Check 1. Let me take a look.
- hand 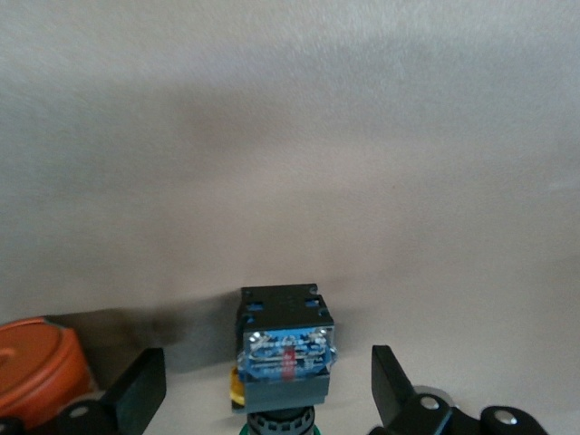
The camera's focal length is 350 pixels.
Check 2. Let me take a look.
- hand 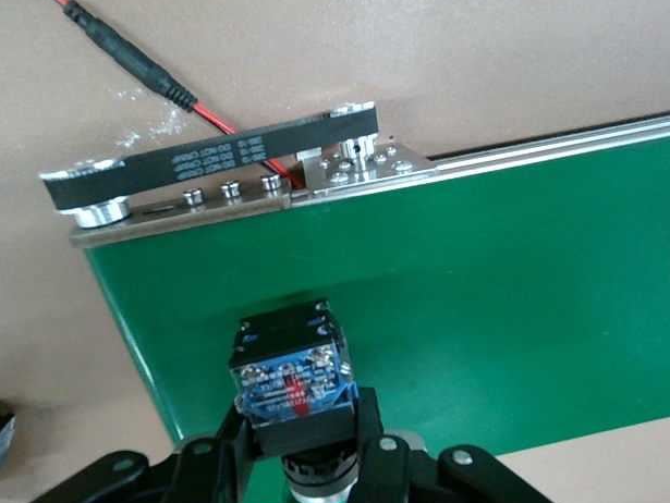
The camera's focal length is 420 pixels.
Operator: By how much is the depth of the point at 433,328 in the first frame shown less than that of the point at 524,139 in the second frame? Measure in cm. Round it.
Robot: 5
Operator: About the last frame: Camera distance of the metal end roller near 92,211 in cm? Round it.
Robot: 15
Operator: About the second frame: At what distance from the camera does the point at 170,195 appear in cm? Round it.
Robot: 16
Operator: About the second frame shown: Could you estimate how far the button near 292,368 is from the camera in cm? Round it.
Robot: 13
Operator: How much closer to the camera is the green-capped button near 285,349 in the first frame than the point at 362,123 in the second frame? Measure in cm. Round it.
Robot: 5
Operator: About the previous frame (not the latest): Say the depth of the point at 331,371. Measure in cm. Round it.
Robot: 17
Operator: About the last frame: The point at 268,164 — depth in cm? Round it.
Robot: 21
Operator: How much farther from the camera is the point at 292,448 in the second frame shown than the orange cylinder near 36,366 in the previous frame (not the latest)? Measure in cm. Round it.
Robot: 2
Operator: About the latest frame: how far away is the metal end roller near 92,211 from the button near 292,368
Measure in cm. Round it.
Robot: 9
